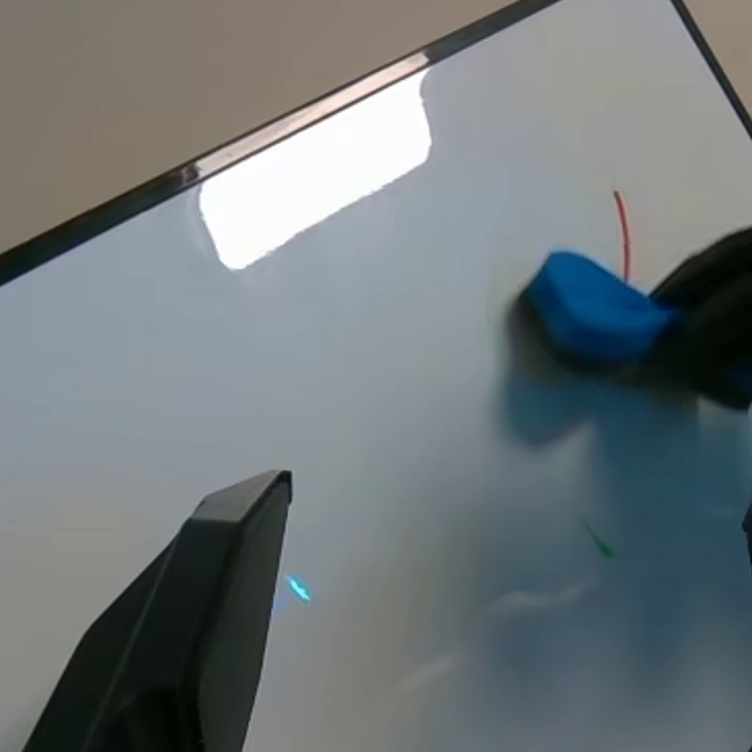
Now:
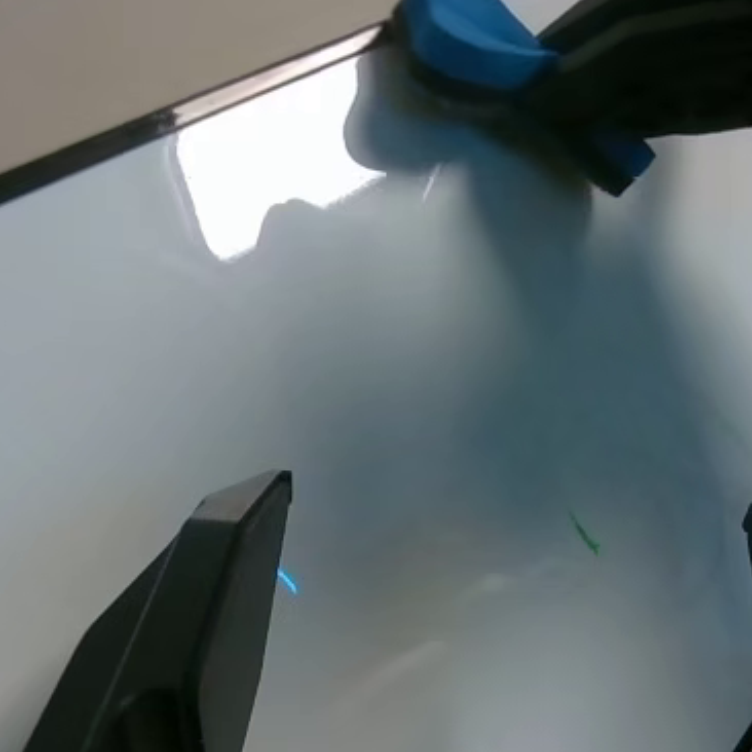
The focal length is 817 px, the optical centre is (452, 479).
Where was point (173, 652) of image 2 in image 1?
on the gripper
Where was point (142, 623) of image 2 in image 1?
on the gripper
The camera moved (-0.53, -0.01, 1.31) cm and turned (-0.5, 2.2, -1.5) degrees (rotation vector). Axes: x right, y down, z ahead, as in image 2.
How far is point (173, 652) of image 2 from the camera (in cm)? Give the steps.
Match in image 1: it moves with the camera, so can't triangulate
Estimated depth ≈ 8.1 cm
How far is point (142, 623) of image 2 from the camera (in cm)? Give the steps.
Match in image 1: it moves with the camera, so can't triangulate
Estimated depth ≈ 8.4 cm
